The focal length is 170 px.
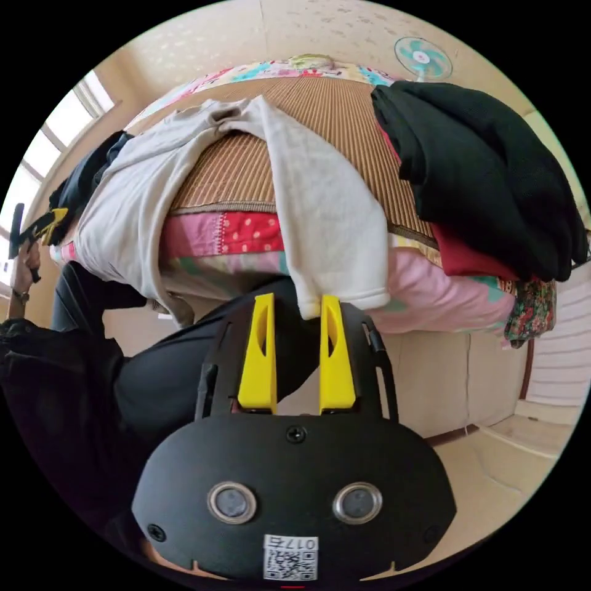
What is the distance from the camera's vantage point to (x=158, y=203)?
169 mm

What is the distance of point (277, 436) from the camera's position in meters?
0.043

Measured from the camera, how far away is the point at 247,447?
0.040 metres

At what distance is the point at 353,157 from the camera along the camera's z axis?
0.608 feet

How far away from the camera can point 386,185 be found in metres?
0.173

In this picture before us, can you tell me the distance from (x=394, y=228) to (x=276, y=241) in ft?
0.431

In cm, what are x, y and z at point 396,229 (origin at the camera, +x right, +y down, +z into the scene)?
(11.4, -7.8, 16.3)

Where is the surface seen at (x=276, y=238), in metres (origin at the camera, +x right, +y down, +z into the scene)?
(-0.018, -0.067, 0.183)

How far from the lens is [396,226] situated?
0.530 feet

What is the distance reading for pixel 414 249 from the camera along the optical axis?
0.159 meters

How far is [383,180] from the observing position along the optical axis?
0.572ft

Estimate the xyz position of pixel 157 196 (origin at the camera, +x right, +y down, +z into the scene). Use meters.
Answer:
(-0.189, -0.145, 0.171)

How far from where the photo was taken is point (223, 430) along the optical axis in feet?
0.144
